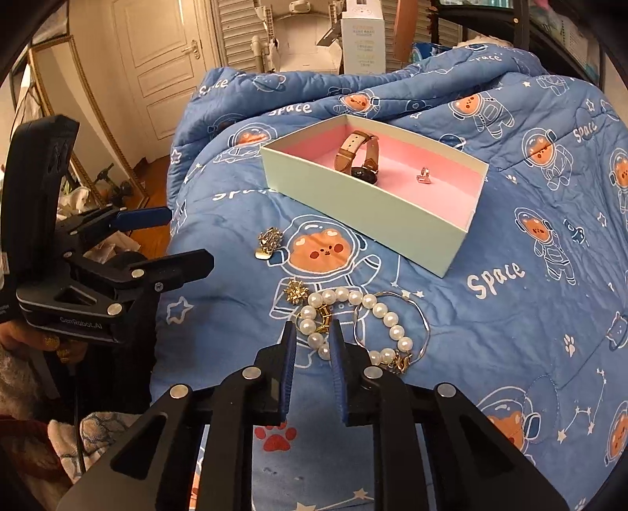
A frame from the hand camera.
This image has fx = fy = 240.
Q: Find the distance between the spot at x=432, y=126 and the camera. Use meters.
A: The camera sees the spot at x=432, y=126 at a depth of 0.326 m.
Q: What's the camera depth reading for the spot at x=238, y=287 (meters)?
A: In camera coordinates, the spot at x=238, y=287 has a depth of 0.168 m.
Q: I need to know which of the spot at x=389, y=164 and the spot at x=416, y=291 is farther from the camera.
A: Of the spot at x=389, y=164 and the spot at x=416, y=291, the more distant from the viewpoint is the spot at x=389, y=164.
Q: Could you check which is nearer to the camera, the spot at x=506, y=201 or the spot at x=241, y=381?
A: Between the spot at x=506, y=201 and the spot at x=241, y=381, the lens is nearest to the spot at x=241, y=381.
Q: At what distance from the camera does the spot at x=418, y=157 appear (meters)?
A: The spot at x=418, y=157 sits 0.256 m from the camera.
